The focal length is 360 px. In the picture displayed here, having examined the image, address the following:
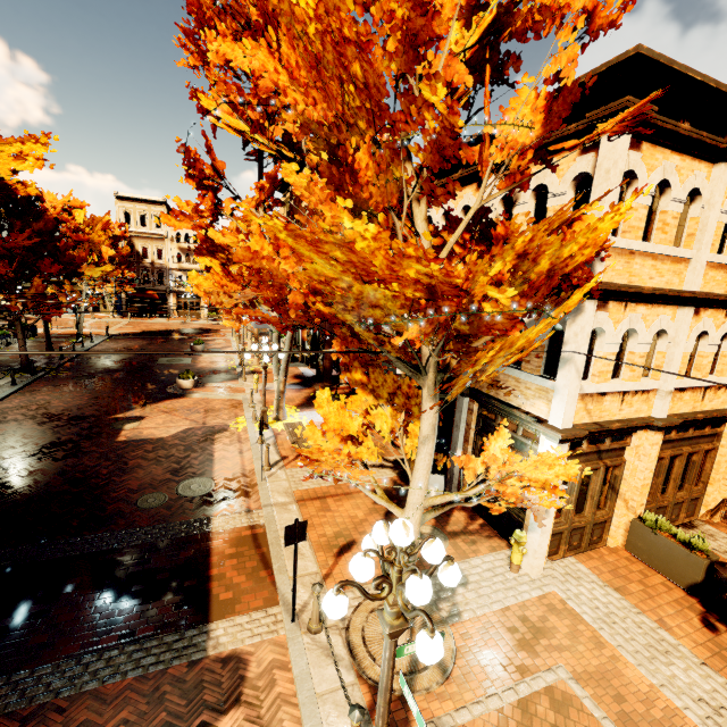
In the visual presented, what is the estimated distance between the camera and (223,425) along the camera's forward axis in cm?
1490

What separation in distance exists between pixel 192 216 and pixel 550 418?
1364 centimetres

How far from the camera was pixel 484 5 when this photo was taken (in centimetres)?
406

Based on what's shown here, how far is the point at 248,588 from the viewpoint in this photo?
718cm

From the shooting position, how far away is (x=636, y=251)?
7.00m

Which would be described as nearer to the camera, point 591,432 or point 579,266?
point 579,266

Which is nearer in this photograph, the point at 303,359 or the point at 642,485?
the point at 642,485

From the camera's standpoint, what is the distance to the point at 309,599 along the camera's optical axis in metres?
6.89

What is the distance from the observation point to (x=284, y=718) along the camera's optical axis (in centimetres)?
510

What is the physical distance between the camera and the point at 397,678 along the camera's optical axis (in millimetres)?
5590

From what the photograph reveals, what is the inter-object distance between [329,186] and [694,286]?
8.17 meters

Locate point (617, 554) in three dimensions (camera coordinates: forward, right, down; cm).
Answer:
(874, 611, 460)

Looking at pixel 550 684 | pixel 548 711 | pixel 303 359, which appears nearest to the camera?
pixel 548 711

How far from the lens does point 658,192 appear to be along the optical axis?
23.3 ft

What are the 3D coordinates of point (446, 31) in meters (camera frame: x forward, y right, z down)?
(3.90, 0.90, -3.57)

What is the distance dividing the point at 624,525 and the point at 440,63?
10.4 m

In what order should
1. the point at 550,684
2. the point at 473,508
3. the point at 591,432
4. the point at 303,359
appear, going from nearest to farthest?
the point at 550,684 → the point at 591,432 → the point at 473,508 → the point at 303,359

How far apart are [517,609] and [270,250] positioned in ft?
25.7

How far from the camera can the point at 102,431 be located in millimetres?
13617

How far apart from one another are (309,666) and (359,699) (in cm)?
90

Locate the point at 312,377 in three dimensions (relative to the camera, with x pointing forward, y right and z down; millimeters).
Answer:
(22672, -3153, 886)

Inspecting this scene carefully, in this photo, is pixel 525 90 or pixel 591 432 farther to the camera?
pixel 591 432

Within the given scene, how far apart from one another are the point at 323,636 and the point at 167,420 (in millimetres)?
11693
